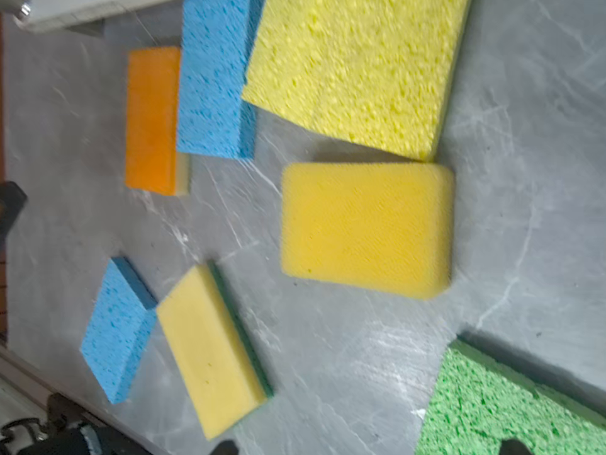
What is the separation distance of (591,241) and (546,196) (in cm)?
3.0

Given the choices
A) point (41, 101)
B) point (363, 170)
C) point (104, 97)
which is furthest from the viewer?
point (41, 101)

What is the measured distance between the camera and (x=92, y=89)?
19.33 inches

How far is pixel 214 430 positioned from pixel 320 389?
0.101m

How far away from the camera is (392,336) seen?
270mm

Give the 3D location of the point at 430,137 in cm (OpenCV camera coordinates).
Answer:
(7.3, -4.8, 23.1)

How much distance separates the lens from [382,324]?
275 millimetres

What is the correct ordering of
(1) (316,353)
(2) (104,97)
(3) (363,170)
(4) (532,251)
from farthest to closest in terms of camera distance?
1. (2) (104,97)
2. (1) (316,353)
3. (3) (363,170)
4. (4) (532,251)

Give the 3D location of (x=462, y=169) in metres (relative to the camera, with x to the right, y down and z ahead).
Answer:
(0.093, -0.032, 0.235)

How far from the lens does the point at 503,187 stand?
0.219 meters

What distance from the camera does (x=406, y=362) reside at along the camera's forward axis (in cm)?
26.4

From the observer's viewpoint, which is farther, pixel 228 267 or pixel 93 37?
pixel 93 37

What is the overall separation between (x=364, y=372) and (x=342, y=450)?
0.059 meters

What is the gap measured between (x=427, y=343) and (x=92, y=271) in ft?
1.312

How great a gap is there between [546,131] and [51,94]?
551 millimetres

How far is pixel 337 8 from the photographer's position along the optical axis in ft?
0.858

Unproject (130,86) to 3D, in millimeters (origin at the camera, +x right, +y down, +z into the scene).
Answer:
(-149, -118, 404)

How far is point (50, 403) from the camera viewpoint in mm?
577

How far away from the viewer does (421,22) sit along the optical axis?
0.225 m

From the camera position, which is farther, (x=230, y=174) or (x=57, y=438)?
(x=57, y=438)

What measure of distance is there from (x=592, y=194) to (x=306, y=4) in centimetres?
20.7

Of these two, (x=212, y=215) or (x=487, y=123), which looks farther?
(x=212, y=215)

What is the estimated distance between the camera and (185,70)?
36.0cm
